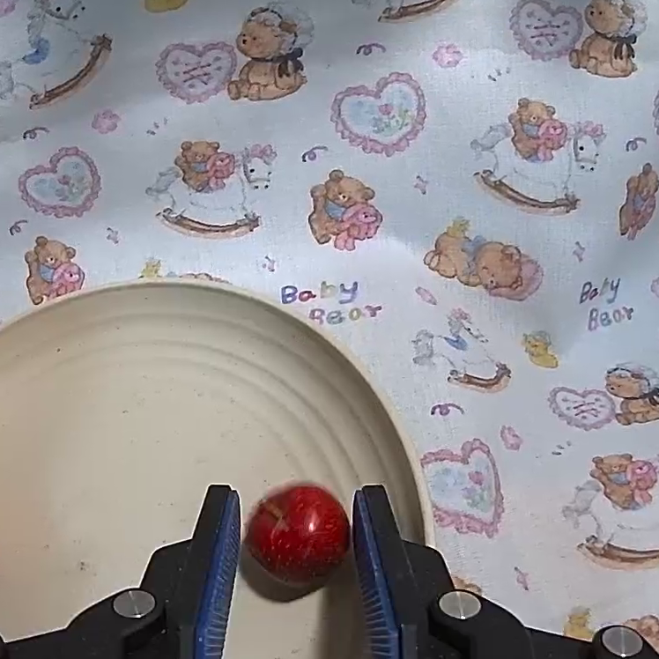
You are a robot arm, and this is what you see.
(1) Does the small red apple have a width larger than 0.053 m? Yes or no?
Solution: No
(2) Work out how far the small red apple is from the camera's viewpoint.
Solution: About 0.12 m
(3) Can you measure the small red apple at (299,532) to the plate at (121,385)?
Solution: About 0.09 m
